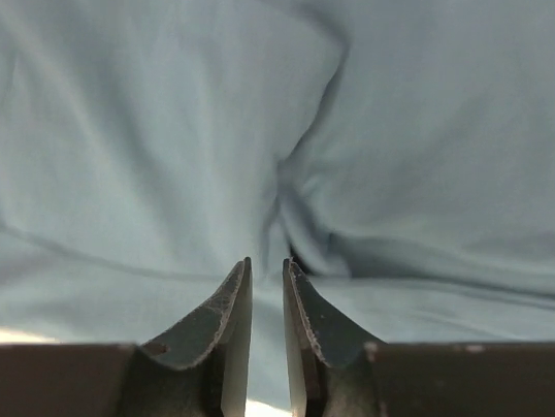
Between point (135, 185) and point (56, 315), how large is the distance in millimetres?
131

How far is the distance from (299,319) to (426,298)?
0.13 metres

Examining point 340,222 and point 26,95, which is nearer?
point 340,222

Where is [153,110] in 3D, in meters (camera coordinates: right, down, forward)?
(-0.069, -0.054, 0.223)

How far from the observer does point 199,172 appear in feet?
0.73

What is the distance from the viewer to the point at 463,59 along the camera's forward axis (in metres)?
0.17

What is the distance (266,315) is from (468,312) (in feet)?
0.35

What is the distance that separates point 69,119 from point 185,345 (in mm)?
215

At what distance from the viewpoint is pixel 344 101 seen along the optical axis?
7.49 inches

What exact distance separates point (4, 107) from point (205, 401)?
0.27 m

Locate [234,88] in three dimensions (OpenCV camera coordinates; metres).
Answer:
(-0.022, -0.061, 0.205)

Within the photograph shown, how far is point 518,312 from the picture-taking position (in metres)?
0.19

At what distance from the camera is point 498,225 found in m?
0.18

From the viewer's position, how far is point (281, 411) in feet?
0.81

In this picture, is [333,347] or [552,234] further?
[552,234]

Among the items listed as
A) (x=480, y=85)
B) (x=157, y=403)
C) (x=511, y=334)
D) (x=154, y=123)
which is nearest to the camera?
(x=157, y=403)

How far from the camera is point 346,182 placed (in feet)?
0.65

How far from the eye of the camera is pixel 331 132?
19.6 cm

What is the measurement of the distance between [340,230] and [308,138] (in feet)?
0.16

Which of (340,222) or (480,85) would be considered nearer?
(480,85)

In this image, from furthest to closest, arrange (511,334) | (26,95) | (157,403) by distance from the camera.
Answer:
(26,95)
(511,334)
(157,403)

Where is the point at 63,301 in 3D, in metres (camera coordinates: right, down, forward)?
(-0.154, 0.067, 0.284)

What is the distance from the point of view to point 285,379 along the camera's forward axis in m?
0.24
